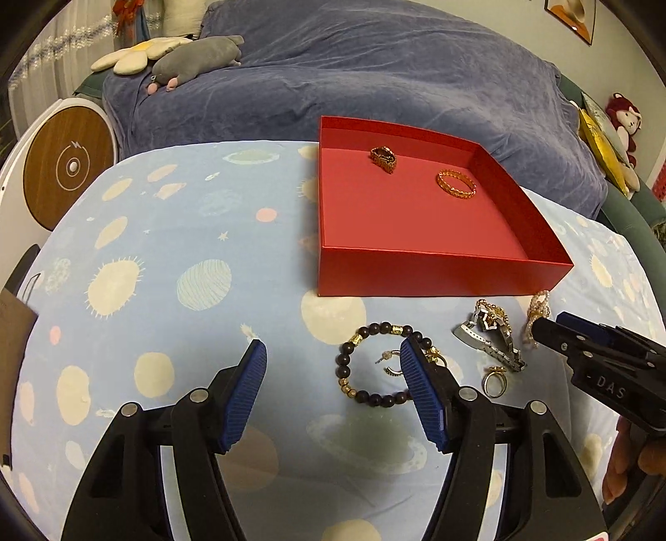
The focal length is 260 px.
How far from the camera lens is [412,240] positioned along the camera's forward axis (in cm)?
22.9

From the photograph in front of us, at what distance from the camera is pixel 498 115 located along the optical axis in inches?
27.46

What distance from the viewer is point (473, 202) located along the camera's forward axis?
28.4cm

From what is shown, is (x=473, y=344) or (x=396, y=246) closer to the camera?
(x=473, y=344)

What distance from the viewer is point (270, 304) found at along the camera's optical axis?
0.584 ft

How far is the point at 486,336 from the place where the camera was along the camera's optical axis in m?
0.176

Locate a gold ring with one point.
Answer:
[494,380]

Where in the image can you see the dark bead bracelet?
(375,361)

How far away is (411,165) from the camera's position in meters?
0.318

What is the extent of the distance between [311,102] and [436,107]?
387mm

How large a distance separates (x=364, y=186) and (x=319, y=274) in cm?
15.3

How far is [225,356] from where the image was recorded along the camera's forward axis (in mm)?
151

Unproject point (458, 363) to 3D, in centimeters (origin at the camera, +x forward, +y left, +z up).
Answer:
(16.2, -8.8, -5.9)

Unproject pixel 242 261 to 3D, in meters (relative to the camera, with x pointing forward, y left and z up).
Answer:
(0.198, 0.073, 0.014)

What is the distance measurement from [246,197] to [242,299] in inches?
4.81

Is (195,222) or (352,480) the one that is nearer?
(352,480)

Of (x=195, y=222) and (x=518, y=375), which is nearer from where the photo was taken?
(x=518, y=375)

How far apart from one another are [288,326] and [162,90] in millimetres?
1067

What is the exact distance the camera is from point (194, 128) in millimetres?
674
